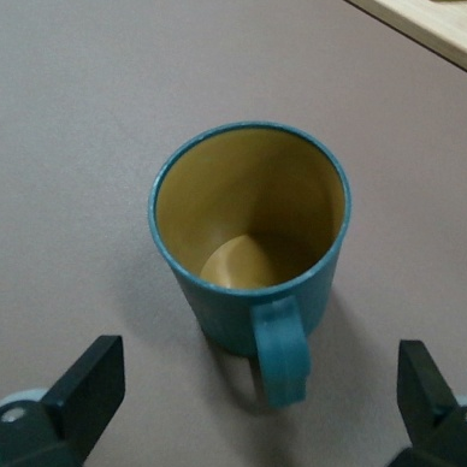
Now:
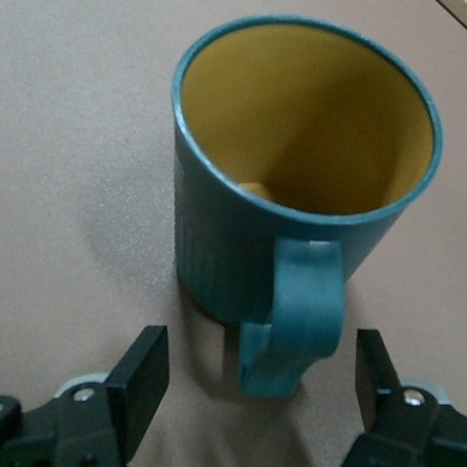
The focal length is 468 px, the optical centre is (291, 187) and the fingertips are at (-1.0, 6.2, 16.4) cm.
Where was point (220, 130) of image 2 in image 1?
[200, 213]
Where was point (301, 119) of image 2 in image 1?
[256, 184]
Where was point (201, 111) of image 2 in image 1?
[179, 212]
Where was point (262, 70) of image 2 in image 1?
[213, 166]
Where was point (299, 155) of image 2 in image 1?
[266, 207]
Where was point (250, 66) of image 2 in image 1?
[203, 168]
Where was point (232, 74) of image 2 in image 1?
[192, 179]
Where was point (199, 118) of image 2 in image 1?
[179, 218]
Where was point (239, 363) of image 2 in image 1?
[263, 385]
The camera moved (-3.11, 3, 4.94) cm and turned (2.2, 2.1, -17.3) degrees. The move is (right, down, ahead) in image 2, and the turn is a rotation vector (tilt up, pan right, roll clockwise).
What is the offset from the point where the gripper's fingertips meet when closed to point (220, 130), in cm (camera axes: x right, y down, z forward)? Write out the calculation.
In image 1: (200, 213)
Lens distortion: small
Without the rotation = (200, 213) rotated by (-2.2, -2.1, 17.3) degrees = (176, 200)
Shift in y = 200 - 130 = 70 px
Pixels from centre = 200 - 187 = 13 px
Depth = (focal length * move down - pixels from centre * move ahead) / shift = (468 * 3 - 13 * 4.94) / 70 = (1404 - 64.22) / 70 = 1339.78 / 70 = 19.1 cm
Right of the camera = (x - centre x) * depth / focal length = (220 - 291) * 19.1 / 468 = -2.9 cm
Down from the camera = (y - centre y) * depth / focal length = (130 - 187) * 19.1 / 468 = -2.3 cm
From the fingertips = (right, down, depth) - fingertips = (-2.9, -2.3, 19.1) - (-1.0, 6.2, 16.4) = (-1.9, -8.5, 2.7) cm
Is that point where the fingertips would close? no
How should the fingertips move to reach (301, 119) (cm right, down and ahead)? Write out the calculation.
In image 1: (256, 184)
Lens distortion: small
Without the rotation = (256, 184) rotated by (-2.2, -2.1, 17.3) degrees = (239, 189)
Shift in y = 189 - 119 = 70 px
Pixels from centre = 189 - 187 = 2 px
Depth = (focal length * move down - pixels from centre * move ahead) / shift = (468 * 3 - 2 * 4.94) / 70 = (1404 - 9.88) / 70 = 1394.12 / 70 = 19.9 cm
Right of the camera = (x - centre x) * depth / focal length = (301 - 291) * 19.9 / 468 = 0.4 cm
Down from the camera = (y - centre y) * depth / focal length = (119 - 187) * 19.9 / 468 = -2.9 cm
From the fingertips = (right, down, depth) - fingertips = (0.4, -2.9, 19.9) - (-1.0, 6.2, 16.4) = (1.4, -9.1, 3.5) cm
Is that point where the fingertips would close? no
